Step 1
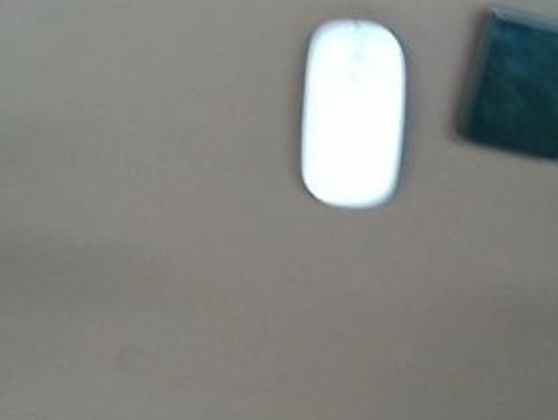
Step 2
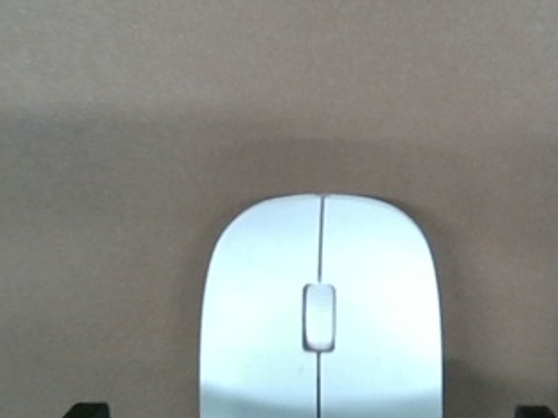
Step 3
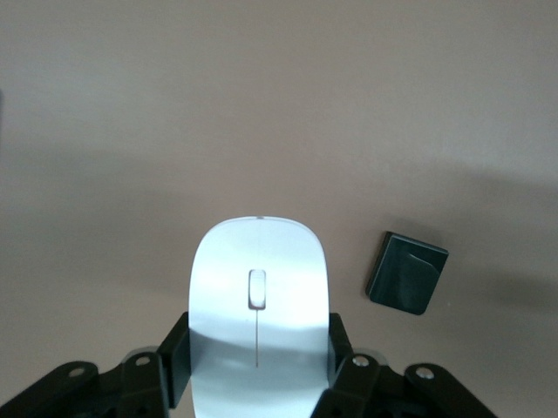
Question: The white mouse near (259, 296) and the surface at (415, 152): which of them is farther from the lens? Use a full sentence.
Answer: Of the pair the white mouse near (259, 296) and the surface at (415, 152), the one farther out is the surface at (415, 152).

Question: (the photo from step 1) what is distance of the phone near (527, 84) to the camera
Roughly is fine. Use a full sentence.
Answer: The phone near (527, 84) appears at a camera distance of 468 millimetres.

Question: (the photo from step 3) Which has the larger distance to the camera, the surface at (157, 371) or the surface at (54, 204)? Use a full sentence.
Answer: Ranking the surface at (157, 371) and the surface at (54, 204) by depth, the farther comes out as the surface at (54, 204).

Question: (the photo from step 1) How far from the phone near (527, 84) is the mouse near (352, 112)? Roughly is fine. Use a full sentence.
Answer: From the mouse near (352, 112) to the phone near (527, 84) it is 111 millimetres.

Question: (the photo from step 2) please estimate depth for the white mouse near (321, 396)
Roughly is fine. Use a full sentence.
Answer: The white mouse near (321, 396) is at a depth of 159 millimetres.

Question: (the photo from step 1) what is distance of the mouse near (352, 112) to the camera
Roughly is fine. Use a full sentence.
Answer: The estimated depth of the mouse near (352, 112) from the camera is 464 millimetres.

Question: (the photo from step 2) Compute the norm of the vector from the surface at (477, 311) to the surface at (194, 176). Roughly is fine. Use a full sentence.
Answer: As the crow flies, the surface at (477, 311) to the surface at (194, 176) is 80 millimetres.

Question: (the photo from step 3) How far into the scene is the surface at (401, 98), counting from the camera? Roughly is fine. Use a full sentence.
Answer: Relative to the camera, the surface at (401, 98) sits at a depth of 370 millimetres.

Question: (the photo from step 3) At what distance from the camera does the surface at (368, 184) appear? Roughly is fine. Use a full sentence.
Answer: Measured from the camera, the surface at (368, 184) is 384 millimetres away.

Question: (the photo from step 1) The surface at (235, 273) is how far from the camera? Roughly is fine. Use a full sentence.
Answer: Measured from the camera, the surface at (235, 273) is 509 millimetres away.

